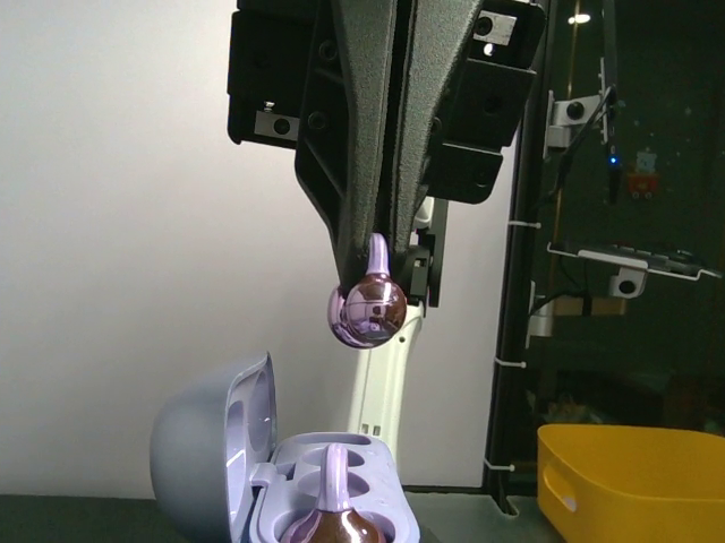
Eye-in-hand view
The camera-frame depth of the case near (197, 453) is 3.0 in.
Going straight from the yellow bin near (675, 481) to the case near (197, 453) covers 34.1 in.
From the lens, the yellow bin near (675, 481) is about 29.1 in away.
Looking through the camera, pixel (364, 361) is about 17.7 in away.
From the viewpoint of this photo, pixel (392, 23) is 5.1 in away.
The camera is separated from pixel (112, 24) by 24.9 in.
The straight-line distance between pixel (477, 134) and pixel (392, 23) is 2.3 in.
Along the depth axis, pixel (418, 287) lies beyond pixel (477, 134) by 11.5 in.
